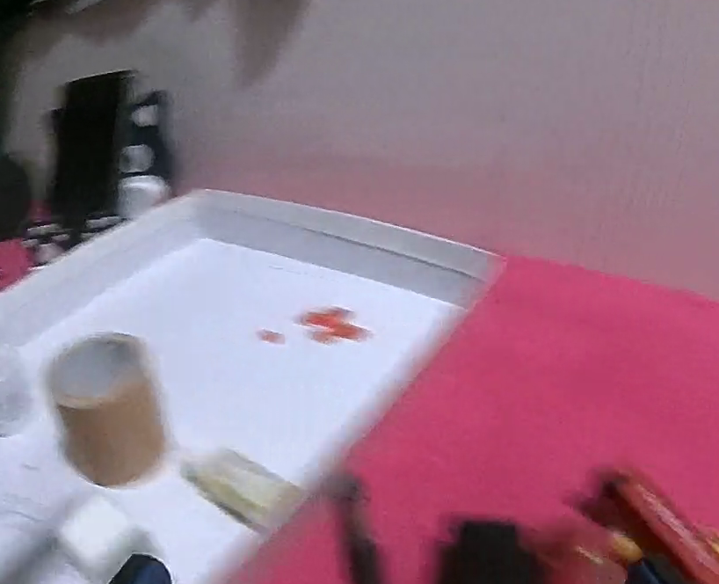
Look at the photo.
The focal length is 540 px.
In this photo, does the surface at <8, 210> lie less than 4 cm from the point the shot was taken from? No
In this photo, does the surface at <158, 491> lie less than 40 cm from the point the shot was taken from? Yes
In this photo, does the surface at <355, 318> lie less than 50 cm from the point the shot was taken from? Yes
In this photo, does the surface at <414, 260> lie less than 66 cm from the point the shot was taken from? Yes
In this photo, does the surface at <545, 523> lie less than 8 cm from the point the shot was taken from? No
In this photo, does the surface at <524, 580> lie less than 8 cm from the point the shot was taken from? No
